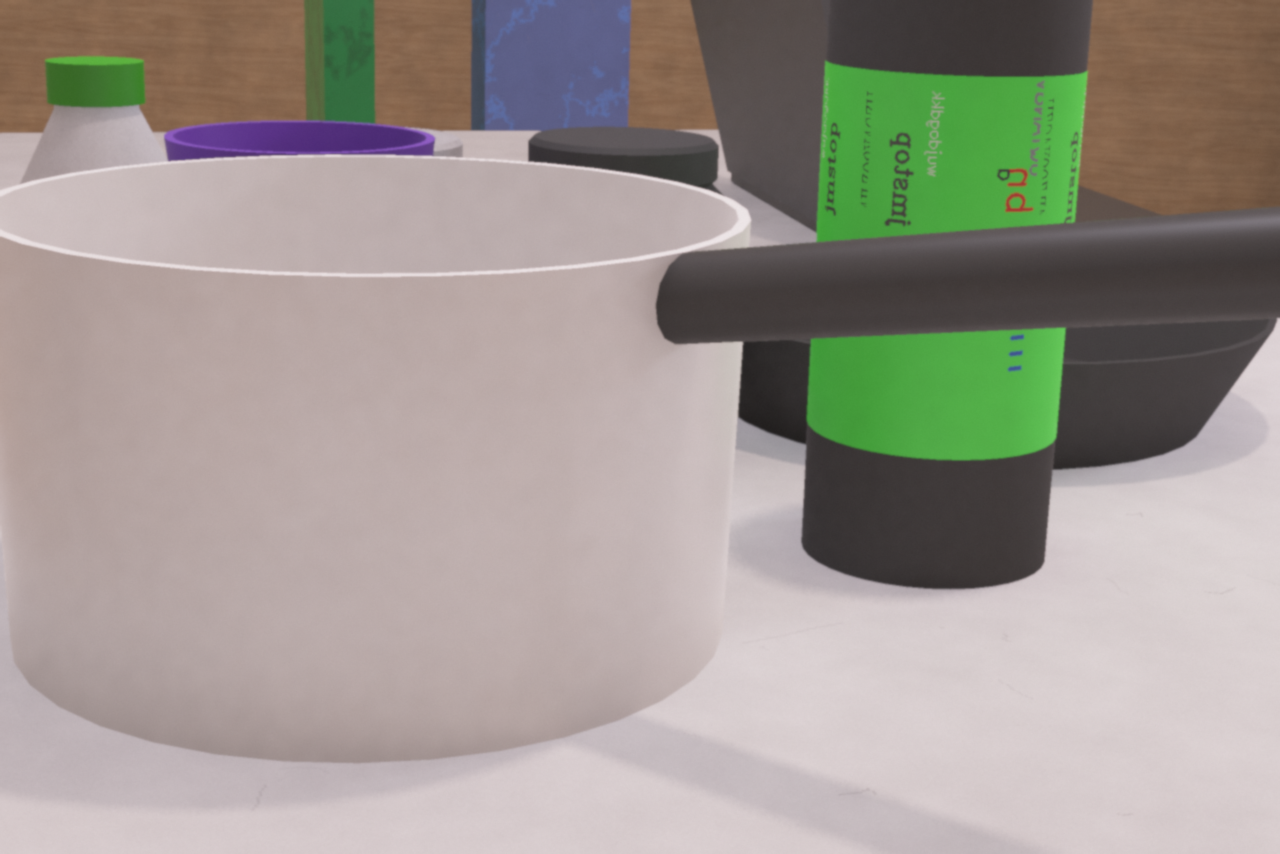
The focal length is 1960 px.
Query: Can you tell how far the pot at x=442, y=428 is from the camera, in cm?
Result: Roughly 43.5 centimetres.
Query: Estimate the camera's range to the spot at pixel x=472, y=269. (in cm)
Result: Roughly 61.7 centimetres.
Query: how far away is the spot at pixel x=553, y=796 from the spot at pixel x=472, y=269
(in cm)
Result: Roughly 22.3 centimetres.
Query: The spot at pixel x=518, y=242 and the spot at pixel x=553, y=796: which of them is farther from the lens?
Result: The spot at pixel x=518, y=242.
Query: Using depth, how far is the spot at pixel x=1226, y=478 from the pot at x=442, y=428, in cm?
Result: Roughly 36.9 centimetres.
